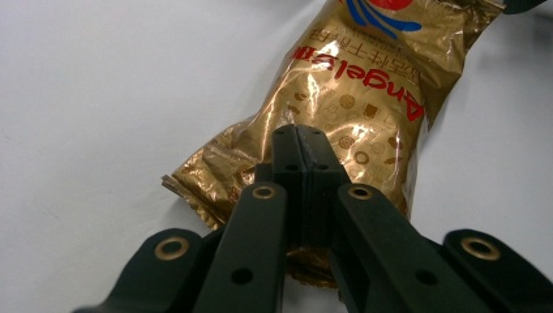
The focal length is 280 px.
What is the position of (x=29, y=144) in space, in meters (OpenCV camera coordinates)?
(-0.112, -0.006, 0.127)

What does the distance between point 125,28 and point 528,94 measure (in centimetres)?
27.3

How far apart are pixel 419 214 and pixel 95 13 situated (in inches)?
9.08

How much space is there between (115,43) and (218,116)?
8.7 cm

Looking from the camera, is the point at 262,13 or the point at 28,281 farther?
the point at 262,13

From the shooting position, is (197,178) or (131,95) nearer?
(197,178)

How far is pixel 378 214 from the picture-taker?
0.213 feet

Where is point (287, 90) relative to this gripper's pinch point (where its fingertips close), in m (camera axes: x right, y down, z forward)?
(-0.005, -0.029, 0.003)

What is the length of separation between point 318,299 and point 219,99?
0.360 ft

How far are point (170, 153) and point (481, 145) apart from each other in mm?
168

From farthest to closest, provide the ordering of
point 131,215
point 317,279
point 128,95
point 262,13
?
point 262,13
point 128,95
point 131,215
point 317,279

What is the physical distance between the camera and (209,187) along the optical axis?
10.0 cm

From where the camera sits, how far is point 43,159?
0.407 ft

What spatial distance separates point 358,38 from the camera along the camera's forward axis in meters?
0.128

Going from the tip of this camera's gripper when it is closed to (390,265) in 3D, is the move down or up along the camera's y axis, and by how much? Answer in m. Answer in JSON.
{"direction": "down", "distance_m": 0.018}

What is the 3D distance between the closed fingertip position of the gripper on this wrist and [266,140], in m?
0.017

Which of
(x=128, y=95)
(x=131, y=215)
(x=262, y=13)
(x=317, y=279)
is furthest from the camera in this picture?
(x=262, y=13)

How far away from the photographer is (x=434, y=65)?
125 mm

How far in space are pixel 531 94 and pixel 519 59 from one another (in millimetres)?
42

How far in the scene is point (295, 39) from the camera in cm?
19.6

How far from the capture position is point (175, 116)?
14.6 cm

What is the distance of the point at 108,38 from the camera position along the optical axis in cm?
17.5

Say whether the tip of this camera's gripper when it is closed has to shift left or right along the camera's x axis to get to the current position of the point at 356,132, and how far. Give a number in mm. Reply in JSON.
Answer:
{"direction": "right", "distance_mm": 20}

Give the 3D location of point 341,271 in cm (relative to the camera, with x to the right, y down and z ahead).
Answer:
(1.7, 3.0, 7.3)

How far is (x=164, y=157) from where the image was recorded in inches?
5.19

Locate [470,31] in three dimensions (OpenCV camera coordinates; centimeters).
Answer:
(9.2, -5.9, 13.4)
